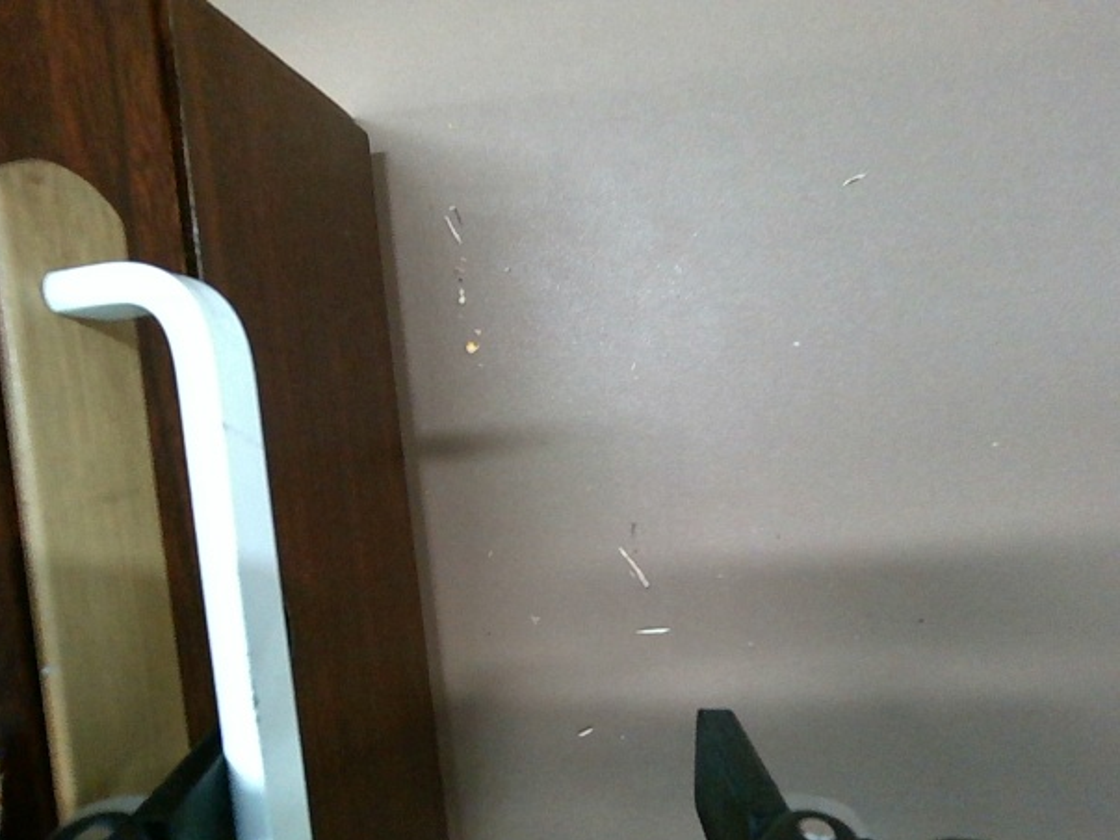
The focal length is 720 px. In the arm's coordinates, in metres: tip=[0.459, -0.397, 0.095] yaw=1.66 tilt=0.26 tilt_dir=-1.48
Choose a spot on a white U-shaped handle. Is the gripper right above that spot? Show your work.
White U-shaped handle: at (205, 335)
Going straight down, the gripper lands at: (577, 598)
Offset right in the image ≈ -0.035 m
Offset up in the image ≈ 0.087 m
Image right, in the arm's axes = (cos(yaw), sin(yaw)) = (cos(1.66), sin(1.66)) = (-0.089, 0.996)
Image up, in the arm's axes = (-sin(yaw), cos(yaw)) = (-0.996, -0.089)
Move = offset right × image right + offset up × image up = -0.035 × (-0.089, 0.996) + 0.087 × (-0.996, -0.089) = (-0.084, -0.043) m
Goal = tip + move = (0.459, -0.397) + (-0.084, -0.043) = (0.375, -0.440) m
Distance to move = √((-0.084)² + (-0.043)²) = 0.094 m
Lined up (within 0.02 m)? 0.094 ≥ 0.02, so no
